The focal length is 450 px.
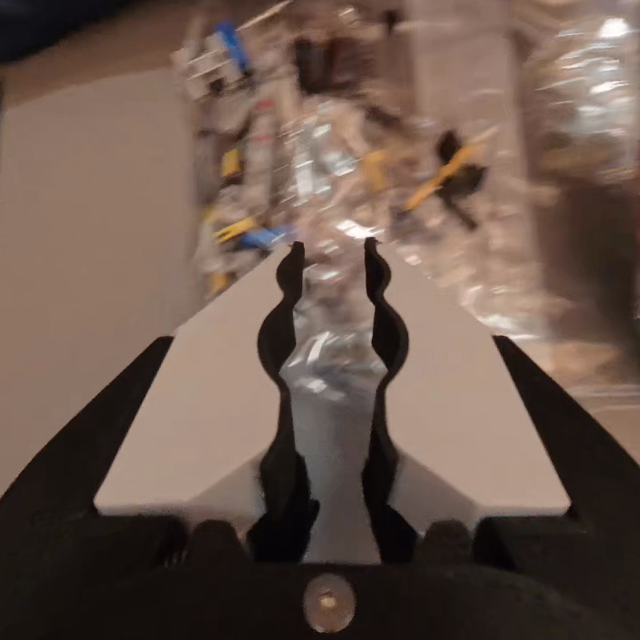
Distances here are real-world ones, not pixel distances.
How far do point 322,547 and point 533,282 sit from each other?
0.453ft

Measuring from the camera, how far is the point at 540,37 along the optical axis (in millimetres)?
185

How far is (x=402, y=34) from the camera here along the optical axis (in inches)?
7.70

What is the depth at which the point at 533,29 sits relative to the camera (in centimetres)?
18.6

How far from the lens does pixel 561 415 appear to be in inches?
3.02

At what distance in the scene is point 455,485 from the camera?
67 millimetres

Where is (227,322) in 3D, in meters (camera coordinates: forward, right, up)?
(0.098, -0.020, 0.000)

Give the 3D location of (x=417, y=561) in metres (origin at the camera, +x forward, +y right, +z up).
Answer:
(0.058, 0.012, -0.030)

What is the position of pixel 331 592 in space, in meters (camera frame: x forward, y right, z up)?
(0.054, 0.001, -0.031)

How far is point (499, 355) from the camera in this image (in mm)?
89

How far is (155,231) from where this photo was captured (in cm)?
21.1

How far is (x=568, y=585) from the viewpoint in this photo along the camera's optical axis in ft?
0.18

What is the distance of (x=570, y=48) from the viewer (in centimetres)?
18.2
